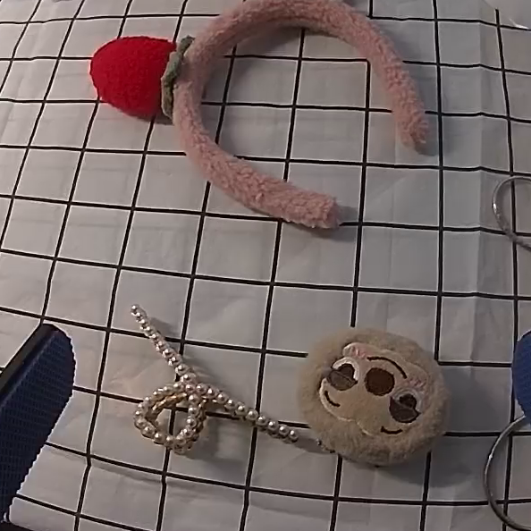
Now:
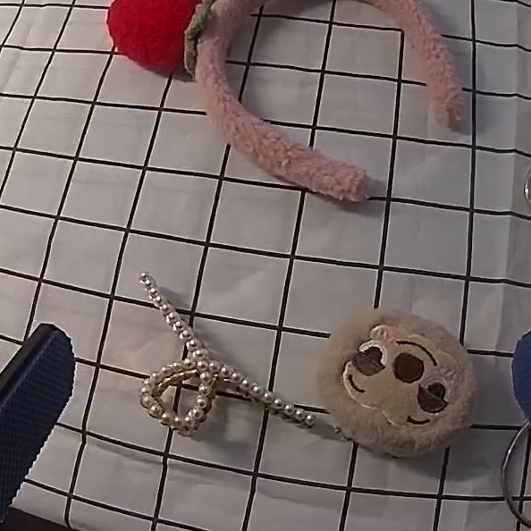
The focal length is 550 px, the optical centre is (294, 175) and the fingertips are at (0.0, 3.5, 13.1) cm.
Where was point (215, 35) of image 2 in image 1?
[189, 80]
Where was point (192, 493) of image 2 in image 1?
[190, 508]
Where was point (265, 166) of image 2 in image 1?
[242, 200]
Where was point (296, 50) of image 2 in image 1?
[268, 87]
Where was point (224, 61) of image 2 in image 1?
[200, 103]
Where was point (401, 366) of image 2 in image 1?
[373, 380]
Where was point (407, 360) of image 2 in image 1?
[378, 374]
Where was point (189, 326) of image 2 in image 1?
[178, 353]
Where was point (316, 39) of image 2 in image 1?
[287, 76]
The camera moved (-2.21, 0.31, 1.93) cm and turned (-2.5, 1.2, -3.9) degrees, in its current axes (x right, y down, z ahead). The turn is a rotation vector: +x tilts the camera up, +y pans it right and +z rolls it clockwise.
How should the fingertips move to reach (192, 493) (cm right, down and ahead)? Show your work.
Match in image 1: (190, 508)
Lens distortion: too large to triangulate
Depth by eye ≈ 24.5 cm
Right of the camera ≈ -5.2 cm
Down from the camera ≈ 16.3 cm
From the fingertips = (right, down, depth) - fingertips = (-5.2, 16.3, 24.5) - (0.0, 3.5, 13.1) = (-5.2, 12.8, 11.4) cm
Is that point where the fingertips would close? no
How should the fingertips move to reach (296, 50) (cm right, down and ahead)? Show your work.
Match in image 1: (268, 87)
Lens distortion: small
Without the rotation = (268, 87) rotated by (2.5, -1.2, 3.9) degrees = (263, 60)
Shift in x = 263 - 296 = -33 px
Pixels from centre = 263 - 294 = -31 px
Depth = (focal length * move right - pixels from centre * move ahead) / shift = (550 * (-2.21) - (-31) * 1.93) / (-33) = (-1215.5 - (-59.83)) / (-33) = -1155.67 / (-33) = 35.0 cm
Right of the camera ≈ 0.1 cm
Down from the camera ≈ -8.2 cm
From the fingertips = (right, down, depth) - fingertips = (0.1, -8.2, 35.0) - (0.0, 3.5, 13.1) = (0.1, -11.7, 21.9) cm
Is that point where the fingertips would close? no
